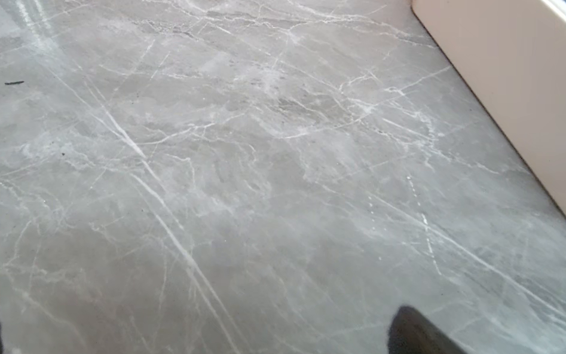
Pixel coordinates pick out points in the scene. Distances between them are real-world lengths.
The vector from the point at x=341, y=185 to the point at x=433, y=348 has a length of 10.6 centimetres.
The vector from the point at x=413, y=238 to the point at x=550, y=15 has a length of 9.5 centimetres.
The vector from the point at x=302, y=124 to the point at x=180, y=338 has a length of 10.8 centimetres.
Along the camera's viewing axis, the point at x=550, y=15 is 16.9 centimetres out.
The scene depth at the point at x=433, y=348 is 9.3 centimetres.
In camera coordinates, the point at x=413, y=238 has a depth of 18.5 centimetres.
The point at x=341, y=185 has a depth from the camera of 19.5 centimetres.
